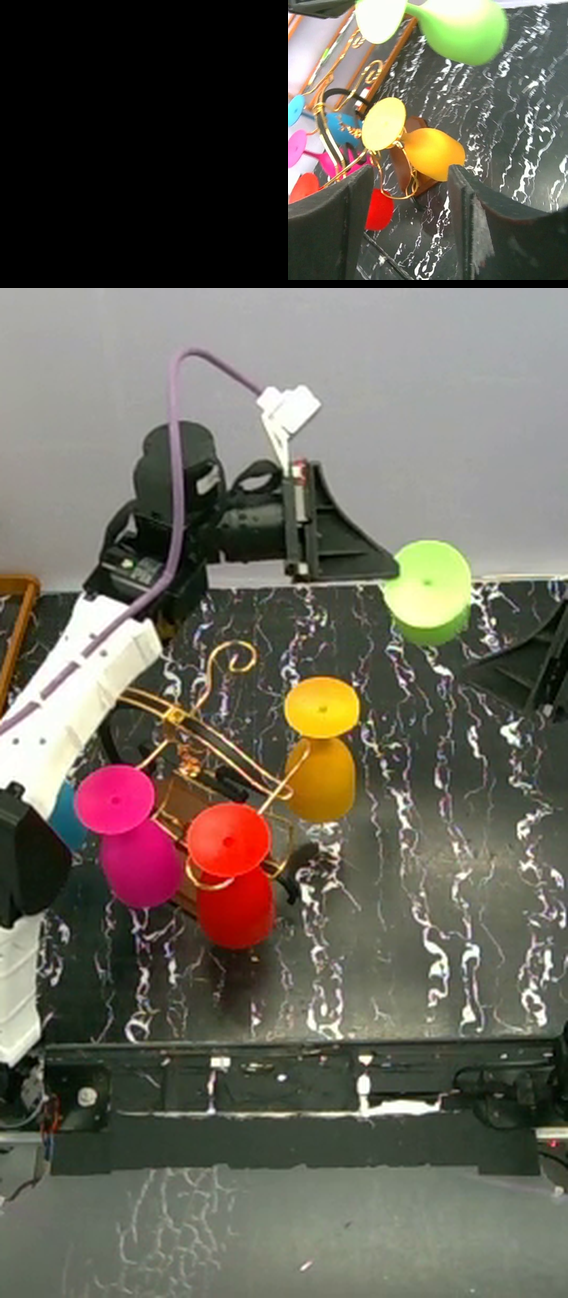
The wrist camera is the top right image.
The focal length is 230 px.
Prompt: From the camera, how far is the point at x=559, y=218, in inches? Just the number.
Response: 1.5

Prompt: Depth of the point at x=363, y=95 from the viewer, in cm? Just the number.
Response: 80.2

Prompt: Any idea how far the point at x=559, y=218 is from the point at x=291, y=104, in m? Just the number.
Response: 0.589

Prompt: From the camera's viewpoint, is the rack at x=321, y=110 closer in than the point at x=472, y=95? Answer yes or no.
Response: Yes.

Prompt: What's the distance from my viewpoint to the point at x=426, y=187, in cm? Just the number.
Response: 53.7

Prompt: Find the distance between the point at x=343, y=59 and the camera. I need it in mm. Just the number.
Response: 804

